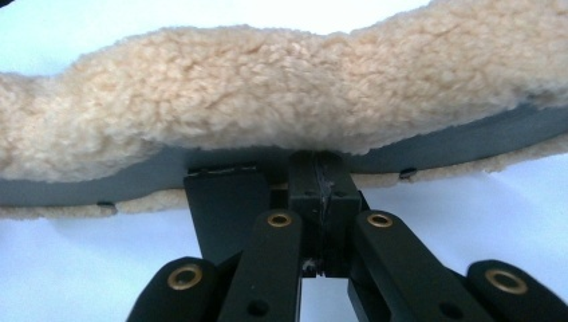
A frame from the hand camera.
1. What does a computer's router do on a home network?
Directs data between devices and the internet
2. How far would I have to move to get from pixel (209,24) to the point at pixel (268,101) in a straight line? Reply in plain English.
The distance is about 0.248 metres.
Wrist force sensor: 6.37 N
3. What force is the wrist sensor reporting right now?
The wrist sensor is reporting 6.37 N.
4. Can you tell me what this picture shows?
A black gripper is reaching toward a long, curved grey piece covered in fluffy cream-coloured fleece, against a pale background.
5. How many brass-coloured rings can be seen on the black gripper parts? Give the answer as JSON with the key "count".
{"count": 4}
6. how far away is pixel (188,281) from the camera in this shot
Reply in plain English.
Pixel (188,281) sits about 0.059 metres away.
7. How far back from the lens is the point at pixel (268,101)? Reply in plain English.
Maybe 0.078 metres.
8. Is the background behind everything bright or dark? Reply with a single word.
Bright
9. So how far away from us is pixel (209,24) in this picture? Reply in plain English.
Depth: 0.285 metres.
